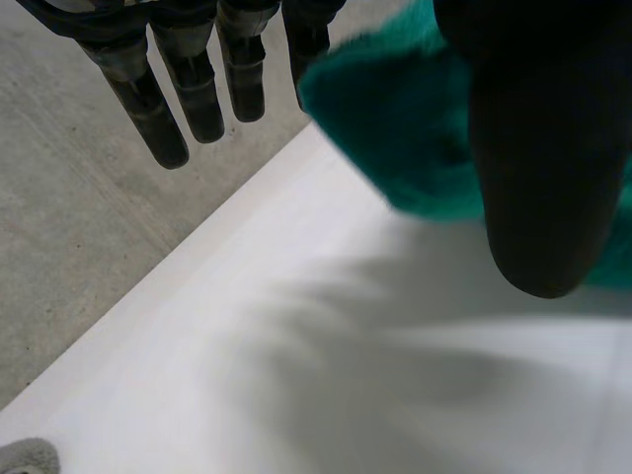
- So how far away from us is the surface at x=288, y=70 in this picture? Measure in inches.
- about 28.0 inches
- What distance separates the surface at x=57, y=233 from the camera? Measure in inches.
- about 19.1 inches
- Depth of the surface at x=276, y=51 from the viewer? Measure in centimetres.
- about 69.9 centimetres
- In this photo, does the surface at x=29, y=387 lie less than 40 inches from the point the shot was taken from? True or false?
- true
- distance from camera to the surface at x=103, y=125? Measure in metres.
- about 0.520 metres
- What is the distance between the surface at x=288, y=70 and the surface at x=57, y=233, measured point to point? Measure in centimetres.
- about 46.9 centimetres
